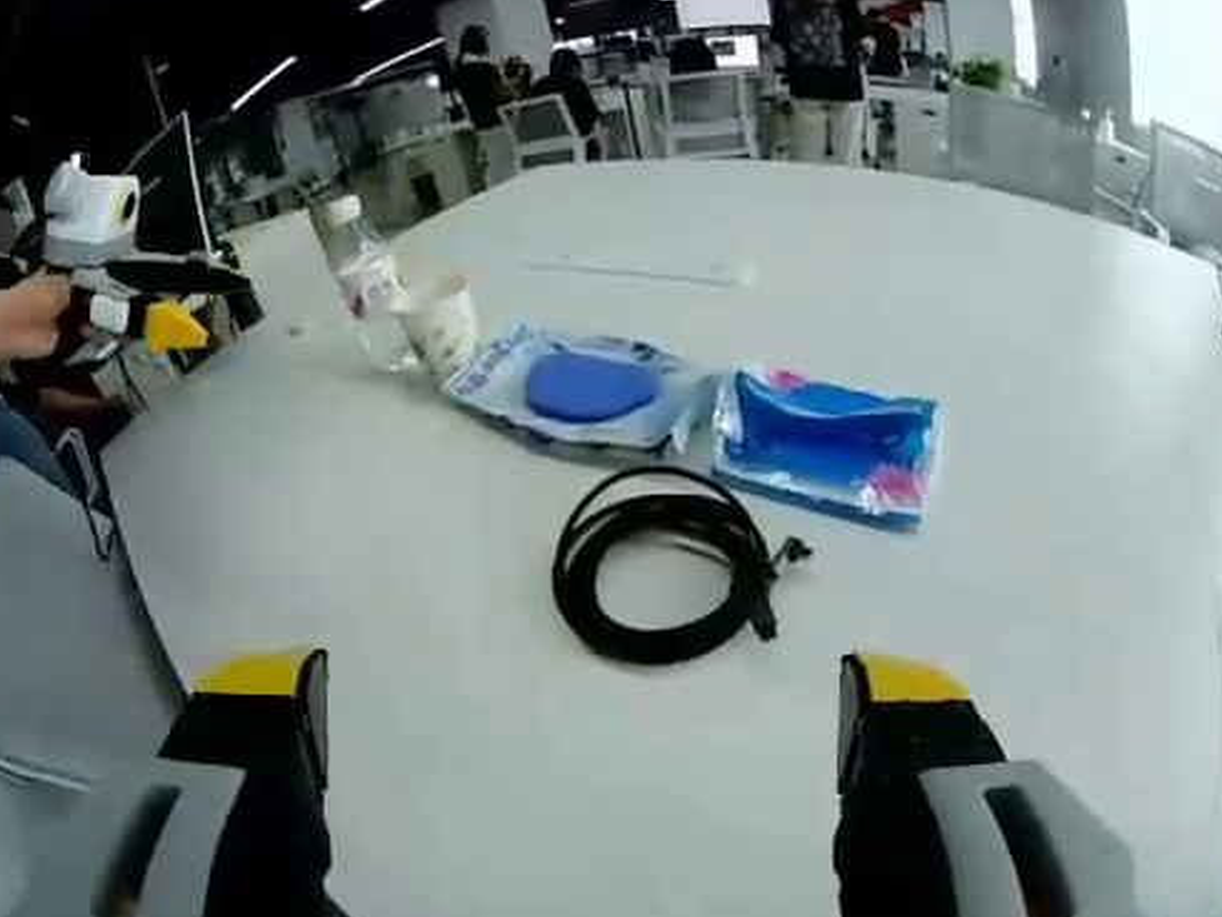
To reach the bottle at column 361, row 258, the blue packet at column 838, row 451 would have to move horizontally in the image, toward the left.
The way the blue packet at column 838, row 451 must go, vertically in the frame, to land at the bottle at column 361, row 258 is up.
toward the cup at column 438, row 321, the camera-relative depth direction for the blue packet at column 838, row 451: farther
